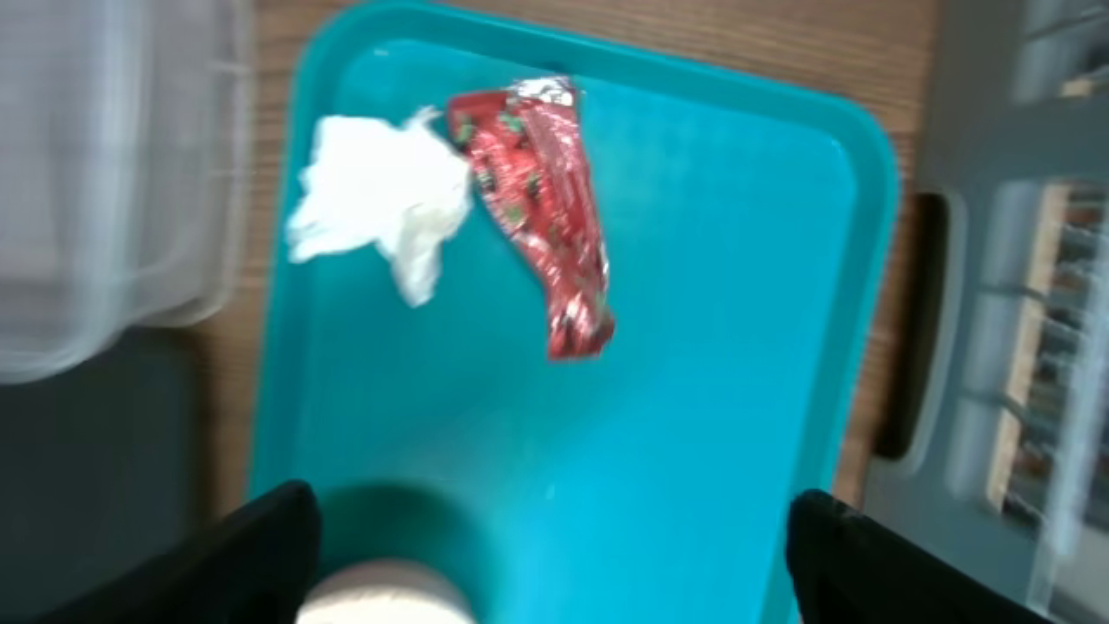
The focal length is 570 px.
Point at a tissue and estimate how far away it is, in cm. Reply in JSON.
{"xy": [373, 200], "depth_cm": 24.6}
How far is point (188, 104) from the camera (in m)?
0.254
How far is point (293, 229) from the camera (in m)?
0.251
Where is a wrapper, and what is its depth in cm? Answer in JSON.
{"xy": [539, 208], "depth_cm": 26.4}
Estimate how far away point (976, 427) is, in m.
0.272
